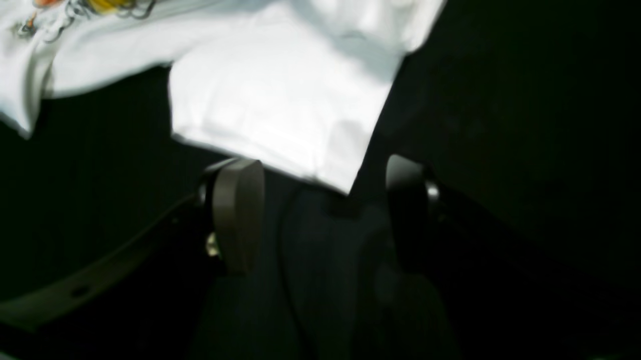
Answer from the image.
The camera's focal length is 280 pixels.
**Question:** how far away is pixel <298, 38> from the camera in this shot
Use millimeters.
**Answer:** Roughly 204 millimeters from the viewpoint.

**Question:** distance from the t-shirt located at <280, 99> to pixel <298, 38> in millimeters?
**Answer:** Around 48 millimeters.

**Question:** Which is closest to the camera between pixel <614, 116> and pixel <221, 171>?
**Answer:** It's pixel <221, 171>.

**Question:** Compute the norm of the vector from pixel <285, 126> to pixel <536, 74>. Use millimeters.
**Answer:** Somewhere around 180 millimeters.

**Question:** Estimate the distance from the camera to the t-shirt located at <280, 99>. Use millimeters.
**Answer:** 205 millimeters from the camera.

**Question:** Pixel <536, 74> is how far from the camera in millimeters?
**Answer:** The camera is 189 millimeters from pixel <536, 74>.

